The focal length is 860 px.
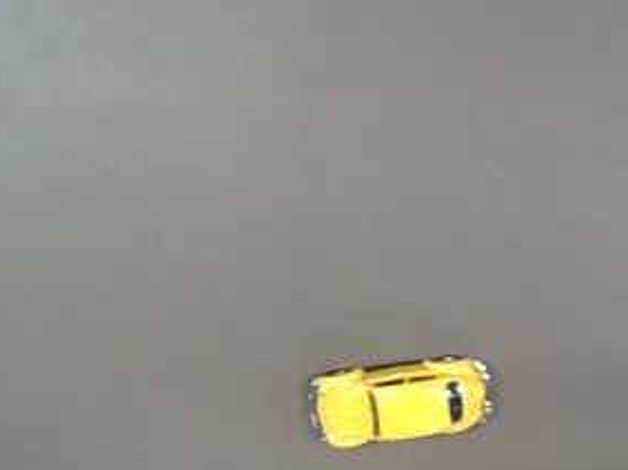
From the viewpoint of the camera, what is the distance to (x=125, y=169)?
21.61 inches

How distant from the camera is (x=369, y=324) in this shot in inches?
21.11

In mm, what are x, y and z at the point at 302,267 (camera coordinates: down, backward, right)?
(21, -539, -6)

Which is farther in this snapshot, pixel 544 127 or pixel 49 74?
pixel 49 74

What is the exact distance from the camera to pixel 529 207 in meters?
0.52

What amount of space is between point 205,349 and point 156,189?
0.10 m

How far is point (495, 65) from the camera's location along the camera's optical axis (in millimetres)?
517

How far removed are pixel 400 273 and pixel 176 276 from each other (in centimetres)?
14.0

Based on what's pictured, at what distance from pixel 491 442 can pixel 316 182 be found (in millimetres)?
197

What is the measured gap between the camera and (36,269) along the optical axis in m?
0.56

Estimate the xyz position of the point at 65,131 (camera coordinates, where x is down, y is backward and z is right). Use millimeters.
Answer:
(-62, -552, -151)

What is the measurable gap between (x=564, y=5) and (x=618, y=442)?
27.1cm

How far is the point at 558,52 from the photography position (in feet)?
1.68

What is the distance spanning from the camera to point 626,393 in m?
0.52

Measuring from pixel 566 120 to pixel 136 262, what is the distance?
28.0 centimetres

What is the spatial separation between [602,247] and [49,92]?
35.2cm

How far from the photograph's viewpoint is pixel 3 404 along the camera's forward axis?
0.57m

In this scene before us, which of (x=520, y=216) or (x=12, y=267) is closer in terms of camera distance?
(x=520, y=216)

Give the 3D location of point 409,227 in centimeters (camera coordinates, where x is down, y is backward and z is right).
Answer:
(-0.4, -52.9, 5.9)

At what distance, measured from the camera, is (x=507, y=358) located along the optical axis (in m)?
0.53
